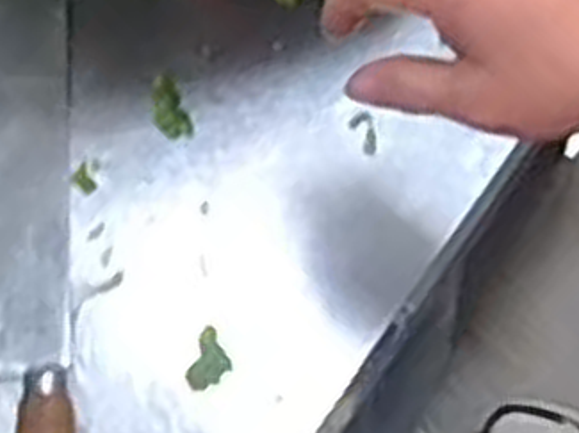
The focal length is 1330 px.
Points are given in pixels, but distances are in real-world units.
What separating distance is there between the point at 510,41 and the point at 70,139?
32.1 cm

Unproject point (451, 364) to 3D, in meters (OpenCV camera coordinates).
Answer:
(0.179, 0.163, 1.480)

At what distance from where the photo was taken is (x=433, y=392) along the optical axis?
4.827ft

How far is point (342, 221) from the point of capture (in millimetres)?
703

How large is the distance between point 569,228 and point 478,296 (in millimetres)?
127

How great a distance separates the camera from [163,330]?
2.203 ft

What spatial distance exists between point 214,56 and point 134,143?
0.215 feet

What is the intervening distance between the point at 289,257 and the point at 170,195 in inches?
2.75

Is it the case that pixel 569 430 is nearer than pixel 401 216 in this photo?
No

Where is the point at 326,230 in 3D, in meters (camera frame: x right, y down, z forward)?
(0.020, 0.007, 0.700)

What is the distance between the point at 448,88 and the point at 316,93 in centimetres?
24.9

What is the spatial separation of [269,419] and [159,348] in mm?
65

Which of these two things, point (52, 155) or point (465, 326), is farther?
point (465, 326)

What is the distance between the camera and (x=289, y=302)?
68.9 cm

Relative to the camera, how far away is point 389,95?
48.3 centimetres

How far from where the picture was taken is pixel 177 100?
0.71 metres

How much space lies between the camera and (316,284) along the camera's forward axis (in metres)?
0.69

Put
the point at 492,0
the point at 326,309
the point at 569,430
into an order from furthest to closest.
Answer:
the point at 569,430, the point at 326,309, the point at 492,0

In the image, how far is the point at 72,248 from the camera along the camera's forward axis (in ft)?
2.22

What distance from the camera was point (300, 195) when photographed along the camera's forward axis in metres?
0.70

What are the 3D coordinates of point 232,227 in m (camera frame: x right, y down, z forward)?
(-0.029, 0.005, 0.692)

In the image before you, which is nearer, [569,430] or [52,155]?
[52,155]

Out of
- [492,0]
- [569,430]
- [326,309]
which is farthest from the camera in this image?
[569,430]
